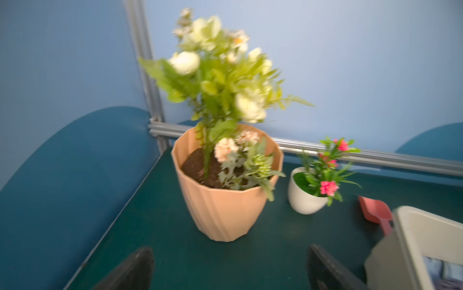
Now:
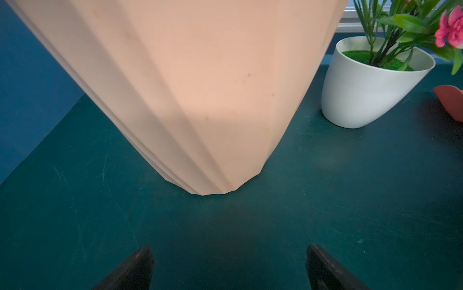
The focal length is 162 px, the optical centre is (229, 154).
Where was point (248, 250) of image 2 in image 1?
[235, 273]
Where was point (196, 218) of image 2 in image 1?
[213, 253]
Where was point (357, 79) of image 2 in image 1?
[300, 192]
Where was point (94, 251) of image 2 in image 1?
[164, 260]
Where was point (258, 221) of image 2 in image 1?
[242, 259]
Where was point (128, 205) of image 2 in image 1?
[180, 240]
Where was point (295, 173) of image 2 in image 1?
[266, 237]
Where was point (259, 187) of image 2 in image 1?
[246, 241]
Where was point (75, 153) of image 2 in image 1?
[153, 205]
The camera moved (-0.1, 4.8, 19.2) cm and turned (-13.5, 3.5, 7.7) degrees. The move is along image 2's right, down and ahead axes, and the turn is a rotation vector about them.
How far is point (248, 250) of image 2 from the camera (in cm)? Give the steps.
Match in image 1: (235, 273)
Lens distortion: small, but non-square pixels can throw off triangulation
Depth ≈ 14.0 cm
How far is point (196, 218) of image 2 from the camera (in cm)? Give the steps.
Match in image 1: (213, 253)
Lens distortion: small, but non-square pixels can throw off triangulation
Depth ≈ 15.5 cm
